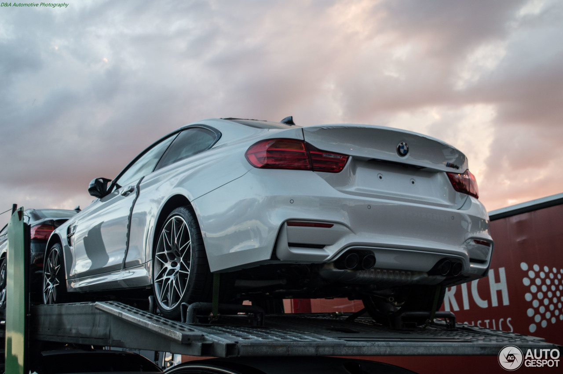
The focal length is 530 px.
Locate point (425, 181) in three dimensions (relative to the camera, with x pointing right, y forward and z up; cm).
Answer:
(86, 314, 3)

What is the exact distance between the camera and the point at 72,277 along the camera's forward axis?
478cm

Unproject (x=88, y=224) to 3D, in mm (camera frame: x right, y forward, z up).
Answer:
(-1710, 4660, -331)

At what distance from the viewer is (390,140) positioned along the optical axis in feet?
9.93

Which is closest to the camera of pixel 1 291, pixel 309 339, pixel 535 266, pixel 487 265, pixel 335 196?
pixel 309 339

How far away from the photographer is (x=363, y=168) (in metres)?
2.92

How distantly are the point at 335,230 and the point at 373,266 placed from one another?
0.95ft

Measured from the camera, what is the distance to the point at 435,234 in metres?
2.98

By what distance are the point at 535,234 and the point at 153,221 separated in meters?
3.26

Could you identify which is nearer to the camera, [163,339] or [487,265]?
[163,339]

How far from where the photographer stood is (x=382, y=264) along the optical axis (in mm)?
2768

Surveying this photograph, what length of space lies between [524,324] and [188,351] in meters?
3.45

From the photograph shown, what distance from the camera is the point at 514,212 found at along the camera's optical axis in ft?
15.7

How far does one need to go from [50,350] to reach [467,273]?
296cm

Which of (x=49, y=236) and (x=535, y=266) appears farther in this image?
(x=49, y=236)

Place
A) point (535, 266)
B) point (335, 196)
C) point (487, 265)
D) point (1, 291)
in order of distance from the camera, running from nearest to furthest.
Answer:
point (335, 196)
point (487, 265)
point (535, 266)
point (1, 291)

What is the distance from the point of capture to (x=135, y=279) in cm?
364

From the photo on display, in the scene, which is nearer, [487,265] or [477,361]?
[487,265]

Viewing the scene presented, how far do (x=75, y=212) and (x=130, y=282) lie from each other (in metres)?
3.29

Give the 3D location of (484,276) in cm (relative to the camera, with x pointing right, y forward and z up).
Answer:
(126, 327, -56)

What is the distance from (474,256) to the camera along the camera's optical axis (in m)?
3.20

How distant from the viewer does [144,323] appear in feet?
8.16

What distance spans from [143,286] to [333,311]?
3.36 meters
